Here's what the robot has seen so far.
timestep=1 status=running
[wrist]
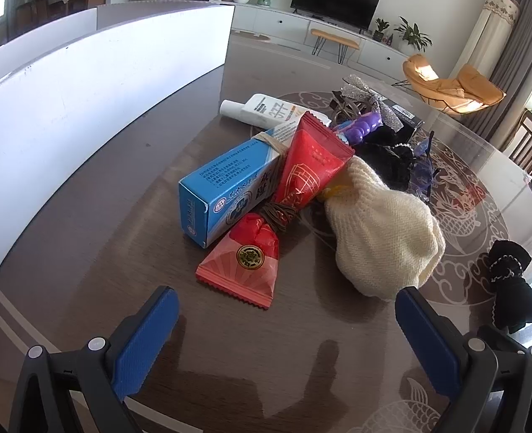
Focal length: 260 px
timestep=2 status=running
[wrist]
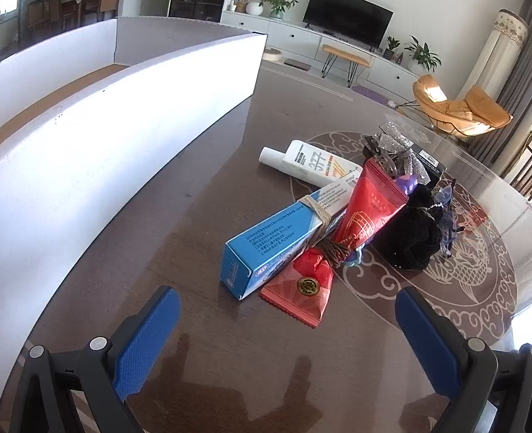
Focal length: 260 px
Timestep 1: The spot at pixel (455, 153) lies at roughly 13.2in from the camera.
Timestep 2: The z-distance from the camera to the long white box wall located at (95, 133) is 4.6in.
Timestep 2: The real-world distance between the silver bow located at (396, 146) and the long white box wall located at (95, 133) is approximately 11.6in.
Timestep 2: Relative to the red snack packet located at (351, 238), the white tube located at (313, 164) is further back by 3.2in.
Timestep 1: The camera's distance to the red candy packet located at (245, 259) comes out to 5.2in.
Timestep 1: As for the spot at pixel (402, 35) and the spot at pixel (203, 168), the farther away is the spot at pixel (402, 35).
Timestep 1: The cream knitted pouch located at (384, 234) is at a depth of 5.0in.
